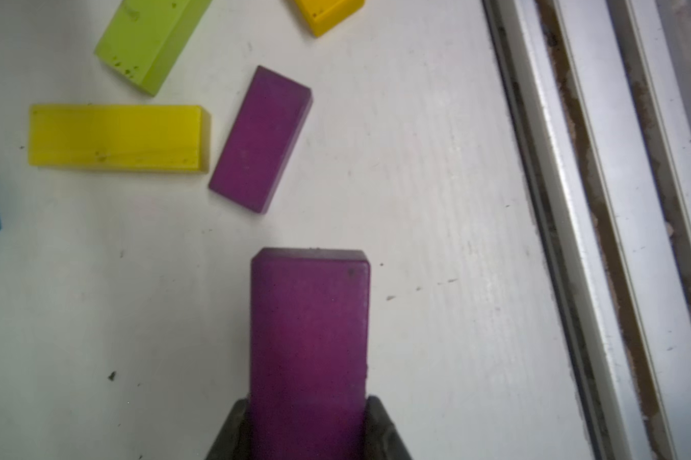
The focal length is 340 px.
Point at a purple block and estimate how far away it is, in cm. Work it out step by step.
Position in the image: (309, 287)
Edges: (250, 374), (365, 377)
Size in the image = sqrt((365 - 250)^2 + (377 - 374)^2) = 115 px
Real size ≈ 2.8 cm
Depth = focal length * real size / size in the image = 340 * 2.8 / 115 = 8.3 cm
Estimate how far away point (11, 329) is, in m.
0.187
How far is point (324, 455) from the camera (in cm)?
8.4
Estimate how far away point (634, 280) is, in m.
0.157
